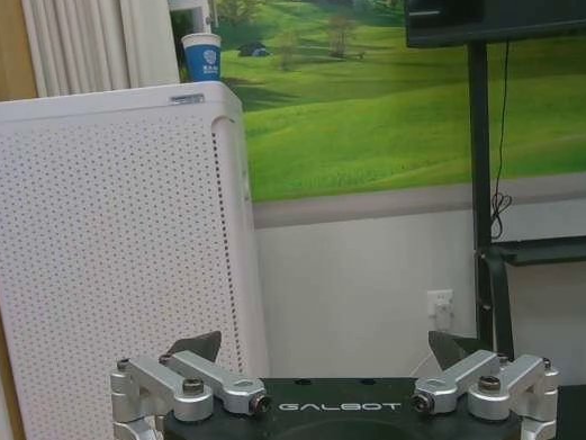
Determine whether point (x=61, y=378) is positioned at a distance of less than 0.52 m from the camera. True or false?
false
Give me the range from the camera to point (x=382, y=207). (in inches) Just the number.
55.3
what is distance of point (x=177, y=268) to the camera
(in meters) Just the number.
0.950
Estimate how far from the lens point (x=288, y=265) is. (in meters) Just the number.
1.442
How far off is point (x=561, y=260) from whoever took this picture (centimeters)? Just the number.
110.2
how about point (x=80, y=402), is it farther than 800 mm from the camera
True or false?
true
